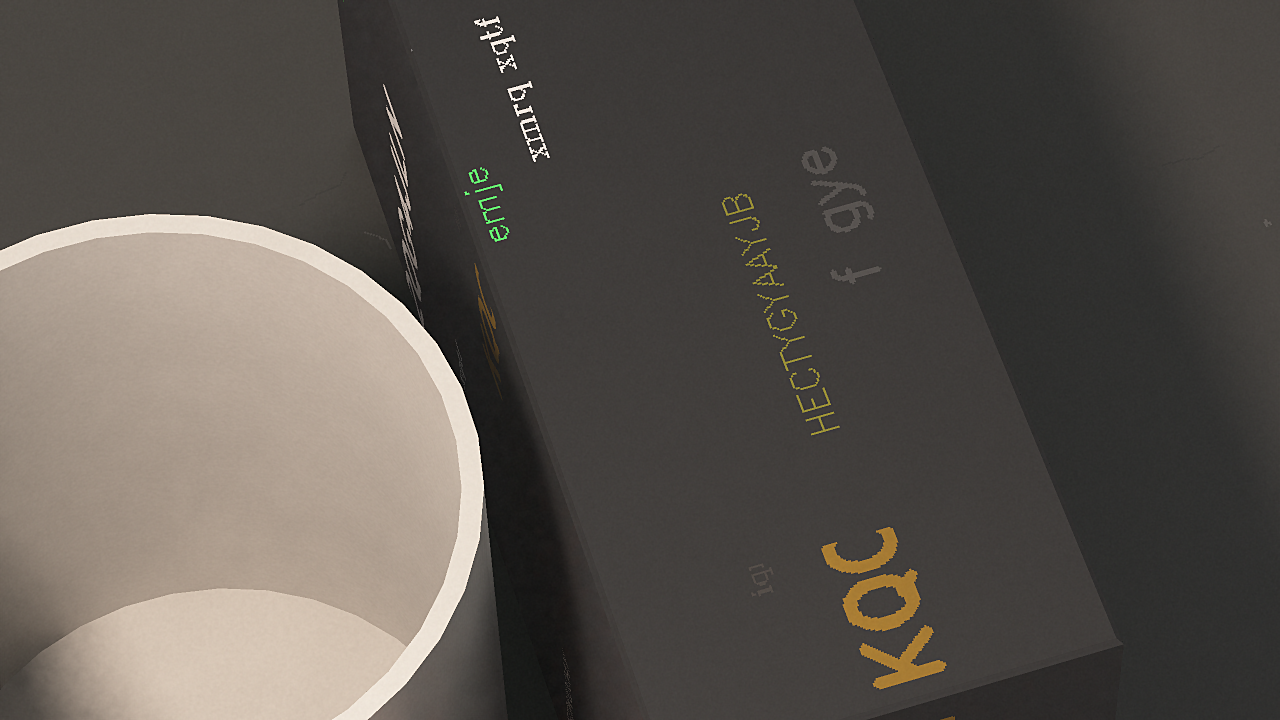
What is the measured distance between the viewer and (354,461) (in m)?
0.760

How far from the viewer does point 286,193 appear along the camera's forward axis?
851 millimetres

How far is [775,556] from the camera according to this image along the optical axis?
0.704 metres

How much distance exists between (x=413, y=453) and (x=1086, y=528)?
127 mm

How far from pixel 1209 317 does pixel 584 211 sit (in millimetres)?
141

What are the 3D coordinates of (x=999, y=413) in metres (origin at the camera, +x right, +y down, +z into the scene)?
(0.049, 0.007, 0.715)

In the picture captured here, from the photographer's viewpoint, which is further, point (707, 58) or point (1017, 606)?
point (707, 58)

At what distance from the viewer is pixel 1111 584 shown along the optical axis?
80.9 cm

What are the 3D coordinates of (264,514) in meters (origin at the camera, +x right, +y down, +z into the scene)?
(-0.057, 0.023, 0.787)

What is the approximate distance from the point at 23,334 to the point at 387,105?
0.282 ft

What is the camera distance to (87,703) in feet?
2.619

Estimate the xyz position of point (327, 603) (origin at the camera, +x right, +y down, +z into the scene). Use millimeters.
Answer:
(-48, 38, 806)

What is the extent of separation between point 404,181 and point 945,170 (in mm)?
99

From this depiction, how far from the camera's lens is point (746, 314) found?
0.724 meters

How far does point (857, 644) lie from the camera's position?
697mm

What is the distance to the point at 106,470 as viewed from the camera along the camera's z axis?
0.772 meters

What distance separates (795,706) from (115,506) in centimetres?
13.6

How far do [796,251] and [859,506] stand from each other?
0.137 feet

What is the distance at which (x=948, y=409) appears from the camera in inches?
28.16
